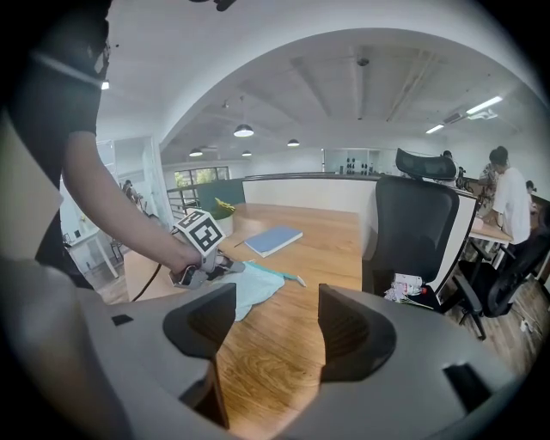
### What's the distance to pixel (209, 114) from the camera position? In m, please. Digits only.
2.73

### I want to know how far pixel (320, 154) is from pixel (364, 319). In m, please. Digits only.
5.87

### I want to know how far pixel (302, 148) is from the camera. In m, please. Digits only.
5.15

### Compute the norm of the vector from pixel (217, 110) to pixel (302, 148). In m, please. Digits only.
3.63

